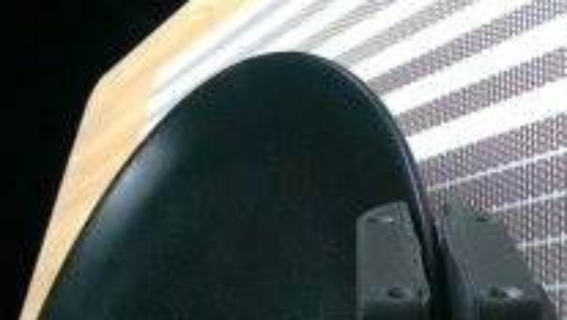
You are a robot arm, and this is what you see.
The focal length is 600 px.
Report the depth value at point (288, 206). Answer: In this image, the depth of point (288, 206) is roughly 174 mm.
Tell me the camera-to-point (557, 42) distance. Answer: Point (557, 42) sits 172 mm from the camera.
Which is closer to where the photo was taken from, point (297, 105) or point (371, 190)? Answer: Of point (297, 105) and point (371, 190), the one in front from the camera's view is point (371, 190).
